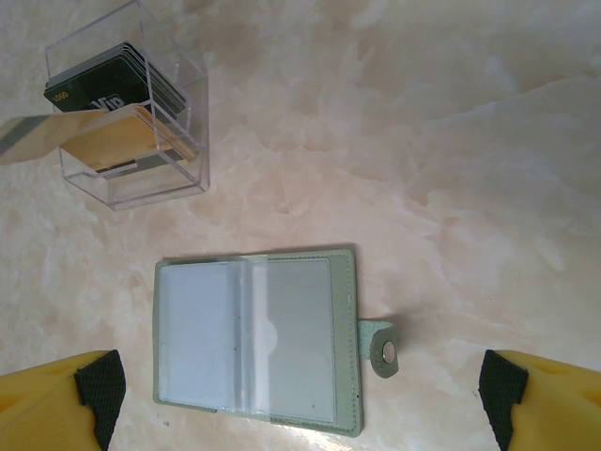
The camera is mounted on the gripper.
The along-axis distance from the fingertips to the dark vip card at pixel (111, 80) works out to 19.8 cm.
The lateral offset of the dark vip card at pixel (111, 80) from the gripper fingertips is 12.8 cm left.
For pointing at the dark vip card at pixel (111, 80), the required shift in the wrist image is up.
